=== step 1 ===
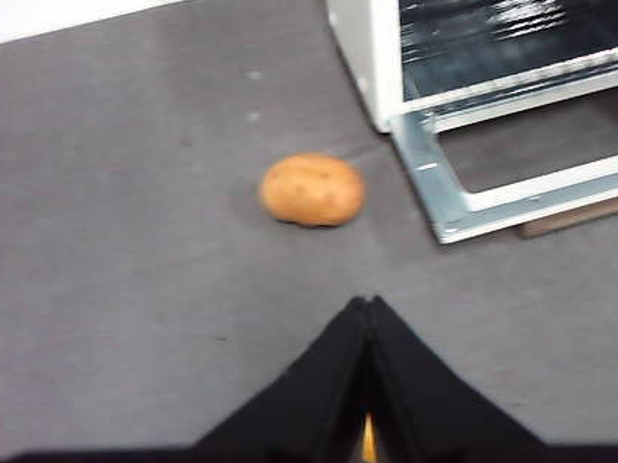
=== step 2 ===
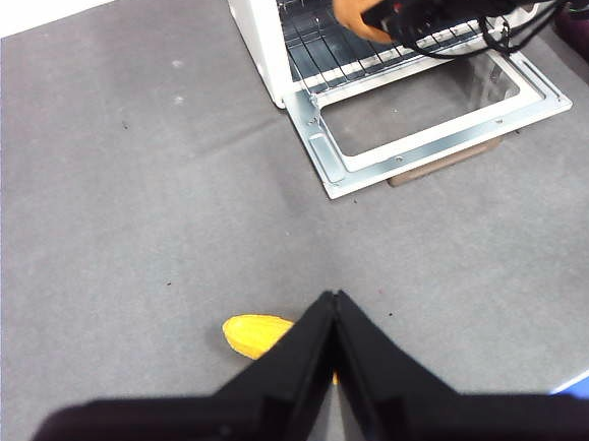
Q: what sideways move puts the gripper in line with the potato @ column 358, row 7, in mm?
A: right: 26mm
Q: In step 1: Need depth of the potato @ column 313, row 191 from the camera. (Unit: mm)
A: 568mm
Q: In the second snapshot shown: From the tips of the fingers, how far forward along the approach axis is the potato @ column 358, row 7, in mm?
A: 426mm
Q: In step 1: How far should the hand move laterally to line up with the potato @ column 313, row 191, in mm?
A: left: 46mm
